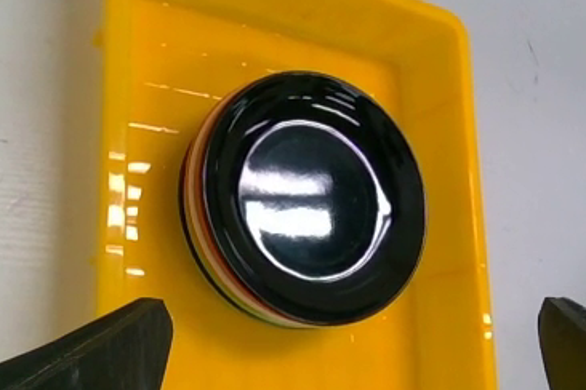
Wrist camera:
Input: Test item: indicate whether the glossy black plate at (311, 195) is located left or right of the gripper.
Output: left
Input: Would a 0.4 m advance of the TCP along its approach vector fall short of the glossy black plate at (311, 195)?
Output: no
